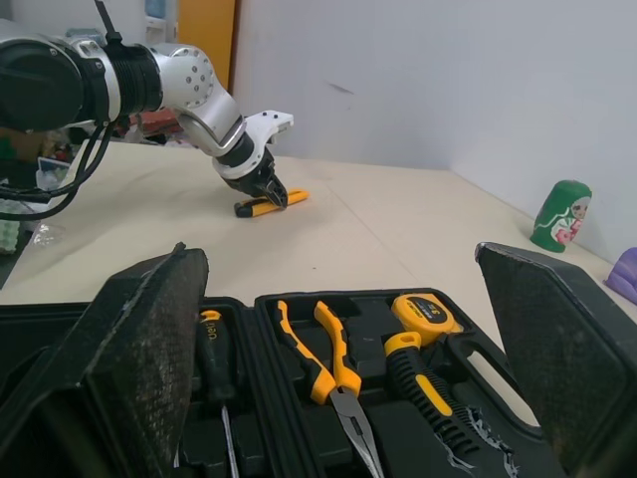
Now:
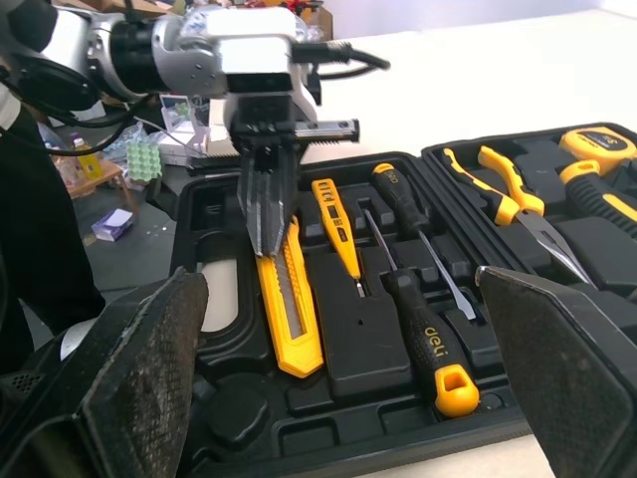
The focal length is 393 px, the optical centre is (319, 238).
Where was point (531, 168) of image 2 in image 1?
[359, 334]
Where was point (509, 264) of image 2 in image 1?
[303, 464]
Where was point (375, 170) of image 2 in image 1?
[199, 318]
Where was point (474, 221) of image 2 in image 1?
[283, 400]
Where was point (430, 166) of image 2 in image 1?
[258, 321]
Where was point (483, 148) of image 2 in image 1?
[319, 304]
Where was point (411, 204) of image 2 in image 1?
[224, 369]
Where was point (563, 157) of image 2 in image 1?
[392, 323]
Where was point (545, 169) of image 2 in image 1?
[372, 337]
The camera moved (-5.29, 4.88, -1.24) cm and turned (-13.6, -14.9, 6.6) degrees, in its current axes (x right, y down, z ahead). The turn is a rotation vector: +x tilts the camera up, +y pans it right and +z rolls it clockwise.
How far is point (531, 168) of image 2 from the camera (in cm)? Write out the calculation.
Match in image 1: (359, 334)
Lens distortion: small
Corrected for the turn = (359, 334) rotated by (13.6, 14.9, -6.6) degrees = (471, 230)
Disparity in y = 230 − 168 = 62 px
Pixels from centre = 230 − 238 = -8 px
Depth = (focal length × move down − pixels from centre × move ahead) / disparity = (393 × 4.88 − (-8) × (-1.24)) / 62 = (1917.84 − 9.92) / 62 = 1907.92 / 62 = 30.8 cm
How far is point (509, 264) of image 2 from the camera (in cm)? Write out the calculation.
Match in image 1: (303, 464)
Lens distortion: small
Corrected for the turn = (303, 464) rotated by (13.6, 14.9, -6.6) degrees = (423, 352)
Disparity in y = 352 − 264 = 88 px
Pixels from centre = 352 − 238 = 114 px
Depth = (focal length × move down − pixels from centre × move ahead) / disparity = (393 × 4.88 − 114 × (-1.24)) / 88 = (1917.84 − (-141.36)) / 88 = 2059.2 / 88 = 23.4 cm
